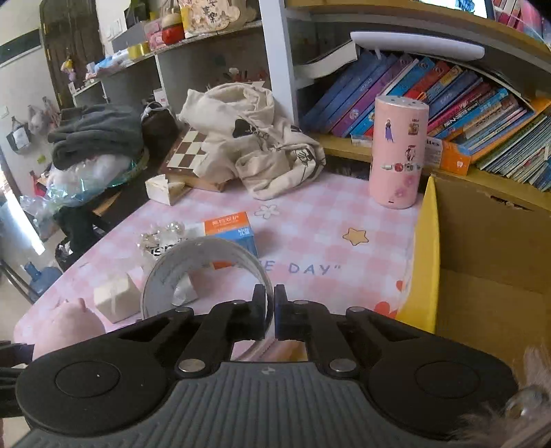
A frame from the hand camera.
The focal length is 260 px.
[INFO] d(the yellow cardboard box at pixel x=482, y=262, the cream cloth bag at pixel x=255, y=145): 0.397 metres
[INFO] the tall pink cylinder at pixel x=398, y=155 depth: 0.322 metres
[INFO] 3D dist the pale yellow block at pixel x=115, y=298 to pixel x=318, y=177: 0.393 metres
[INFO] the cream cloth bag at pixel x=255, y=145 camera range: 0.434 metres
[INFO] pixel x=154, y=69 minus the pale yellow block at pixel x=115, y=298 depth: 0.653 metres
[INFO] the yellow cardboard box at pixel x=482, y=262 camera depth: 0.231 metres
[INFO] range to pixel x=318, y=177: 0.475 metres
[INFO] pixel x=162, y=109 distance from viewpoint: 0.522 metres
